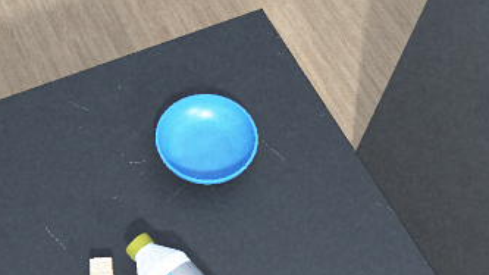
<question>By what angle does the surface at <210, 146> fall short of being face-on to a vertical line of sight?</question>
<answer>0 deg</answer>
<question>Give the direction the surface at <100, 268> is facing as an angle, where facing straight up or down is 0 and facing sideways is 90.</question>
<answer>0 deg</answer>
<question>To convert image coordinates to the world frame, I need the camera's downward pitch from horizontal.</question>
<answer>59 deg</answer>
